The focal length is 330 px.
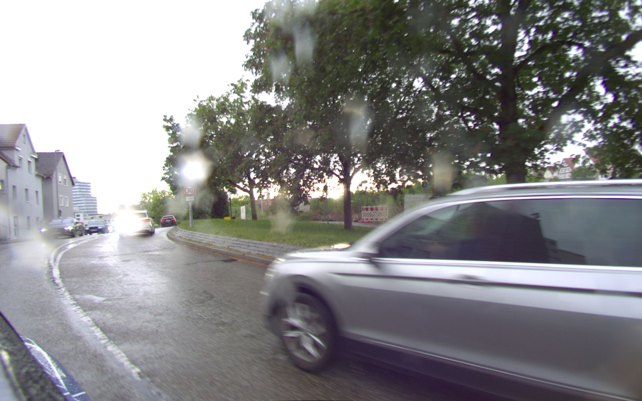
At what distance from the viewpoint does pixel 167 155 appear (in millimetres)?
22535

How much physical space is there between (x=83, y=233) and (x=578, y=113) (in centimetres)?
3272

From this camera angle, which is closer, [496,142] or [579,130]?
[496,142]

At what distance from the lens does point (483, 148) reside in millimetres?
7086

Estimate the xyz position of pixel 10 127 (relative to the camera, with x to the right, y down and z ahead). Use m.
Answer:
(-29.15, -6.68, 31.84)

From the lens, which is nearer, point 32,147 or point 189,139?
point 189,139

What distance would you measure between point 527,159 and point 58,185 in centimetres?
5155

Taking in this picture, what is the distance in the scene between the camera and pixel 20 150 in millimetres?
30978

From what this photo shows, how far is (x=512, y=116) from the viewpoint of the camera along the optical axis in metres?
8.16

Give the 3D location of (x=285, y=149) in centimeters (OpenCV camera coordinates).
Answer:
(-142, -223, 1536)

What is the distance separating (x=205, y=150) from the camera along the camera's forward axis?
20.8 m

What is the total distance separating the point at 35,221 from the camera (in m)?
33.7

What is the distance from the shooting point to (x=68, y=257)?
11.2 metres

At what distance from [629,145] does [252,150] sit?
46.6 ft

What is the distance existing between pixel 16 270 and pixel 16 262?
8.10 feet

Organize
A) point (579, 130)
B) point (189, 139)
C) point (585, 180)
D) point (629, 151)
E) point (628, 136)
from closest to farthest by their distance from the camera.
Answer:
1. point (585, 180)
2. point (579, 130)
3. point (628, 136)
4. point (629, 151)
5. point (189, 139)

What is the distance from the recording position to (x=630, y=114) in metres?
9.47

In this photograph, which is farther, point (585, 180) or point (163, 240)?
point (163, 240)

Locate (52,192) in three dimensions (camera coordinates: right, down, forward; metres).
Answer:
(-31.66, -0.84, 40.09)

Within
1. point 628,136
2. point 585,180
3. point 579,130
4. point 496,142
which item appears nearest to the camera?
point 585,180

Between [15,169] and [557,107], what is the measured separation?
128 feet

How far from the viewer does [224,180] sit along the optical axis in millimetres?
22988

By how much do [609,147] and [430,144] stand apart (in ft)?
20.4
